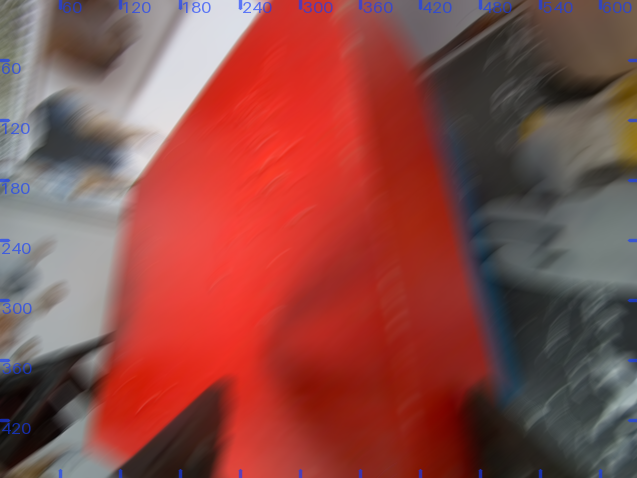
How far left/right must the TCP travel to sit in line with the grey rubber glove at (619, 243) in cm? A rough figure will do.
20 centimeters right

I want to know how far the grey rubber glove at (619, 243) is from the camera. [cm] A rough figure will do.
20 centimeters

